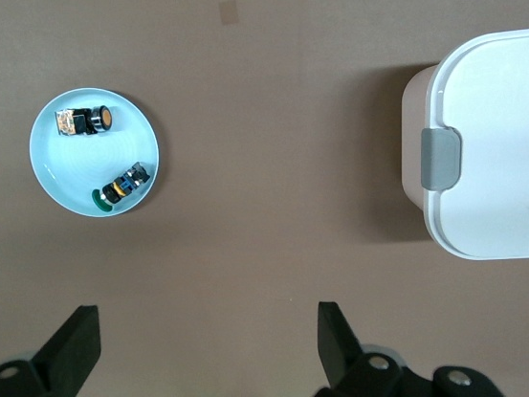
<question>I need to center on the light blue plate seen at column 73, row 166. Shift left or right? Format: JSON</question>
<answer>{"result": "left"}</answer>
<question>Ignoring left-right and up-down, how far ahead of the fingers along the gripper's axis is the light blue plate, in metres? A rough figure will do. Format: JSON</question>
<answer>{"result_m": 0.38}</answer>
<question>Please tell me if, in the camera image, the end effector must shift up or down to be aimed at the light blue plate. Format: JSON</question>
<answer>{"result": "up"}</answer>
